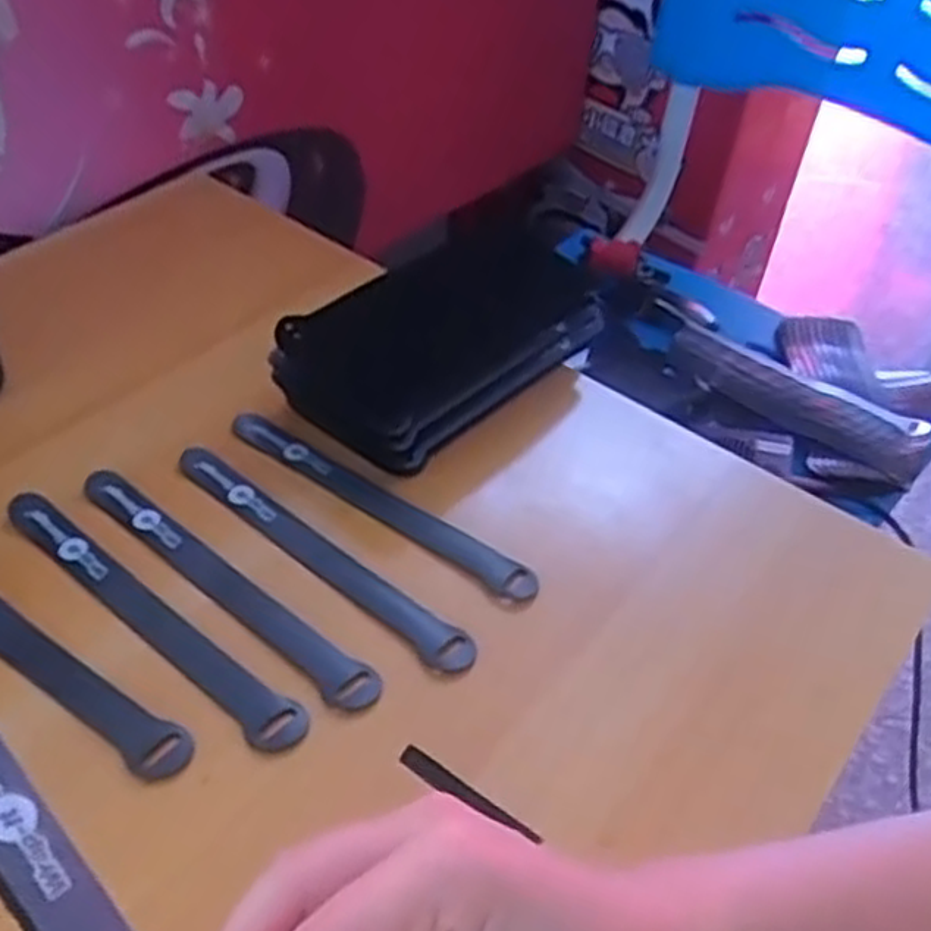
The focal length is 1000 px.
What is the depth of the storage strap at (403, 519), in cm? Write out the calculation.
Opposite edges: (233, 423), (536, 596)
Physical size ≈ 18.3 cm
Size in the image = √((536 - 233)² + (596 - 423)²) = 349 px
Distance from the camera = focal length · physical size / size in the image = 1000 · 18.3 / 349 = 52.4 cm
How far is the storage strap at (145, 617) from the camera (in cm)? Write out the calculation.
Opposite edges: (9, 508), (299, 744)
Physical size ≈ 17.4 cm
Size in the image = √((299 - 9)² + (744 - 508)²) = 374 px
Distance from the camera = focal length · physical size / size in the image = 1000 · 17.4 / 374 = 46.5 cm
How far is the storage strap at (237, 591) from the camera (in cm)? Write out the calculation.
Opposite edges: (85, 484), (374, 705)
Physical size ≈ 17.5 cm
Size in the image = √((374 - 85)² + (705 - 484)²) = 364 px
Distance from the camera = focal length · physical size / size in the image = 1000 · 17.5 / 364 = 48.1 cm
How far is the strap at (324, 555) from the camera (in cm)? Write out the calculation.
Opposite edges: (180, 460), (471, 668)
Physical size ≈ 17.9 cm
Size in the image = √((471 - 180)² + (668 - 460)²) = 358 px
Distance from the camera = focal length · physical size / size in the image = 1000 · 17.9 / 358 = 50.0 cm
